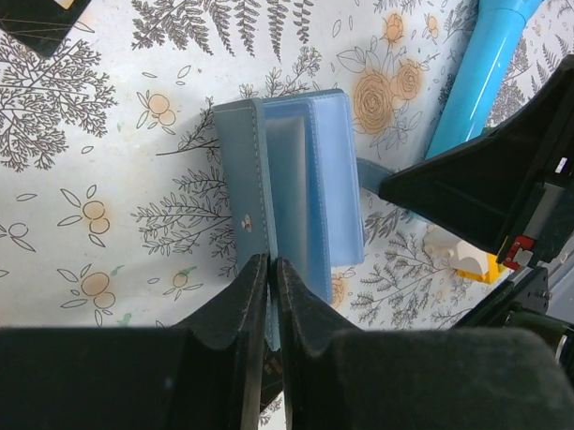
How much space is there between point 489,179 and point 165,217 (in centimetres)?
17.6

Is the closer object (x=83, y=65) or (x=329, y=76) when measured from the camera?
(x=83, y=65)

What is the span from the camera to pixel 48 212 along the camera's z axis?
0.530 ft

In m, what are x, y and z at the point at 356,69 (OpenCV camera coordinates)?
(0.048, -0.099, 0.252)

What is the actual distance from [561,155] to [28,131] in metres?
0.240

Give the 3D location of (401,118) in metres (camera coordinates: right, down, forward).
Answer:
(0.088, -0.074, 0.285)

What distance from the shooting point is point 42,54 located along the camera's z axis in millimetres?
153

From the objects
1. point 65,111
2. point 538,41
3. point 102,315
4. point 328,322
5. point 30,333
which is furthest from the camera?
point 538,41

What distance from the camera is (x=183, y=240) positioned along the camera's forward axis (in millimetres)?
200

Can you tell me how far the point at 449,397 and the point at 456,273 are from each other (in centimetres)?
36.3

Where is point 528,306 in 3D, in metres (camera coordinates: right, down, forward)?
(0.293, 0.112, 0.449)

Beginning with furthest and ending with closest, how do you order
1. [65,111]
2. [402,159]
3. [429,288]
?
1. [429,288]
2. [402,159]
3. [65,111]

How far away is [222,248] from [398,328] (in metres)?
0.189

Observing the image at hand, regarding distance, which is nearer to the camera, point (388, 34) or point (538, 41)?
point (388, 34)

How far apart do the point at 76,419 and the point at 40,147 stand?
16.4cm

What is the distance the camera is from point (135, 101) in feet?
0.578

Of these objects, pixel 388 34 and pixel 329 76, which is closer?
pixel 329 76

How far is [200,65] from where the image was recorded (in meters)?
0.191

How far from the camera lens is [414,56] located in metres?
0.283

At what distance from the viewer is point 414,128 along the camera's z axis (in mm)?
295

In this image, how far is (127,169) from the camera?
0.584 ft

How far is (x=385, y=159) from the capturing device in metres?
0.281

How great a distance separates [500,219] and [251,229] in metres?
0.140
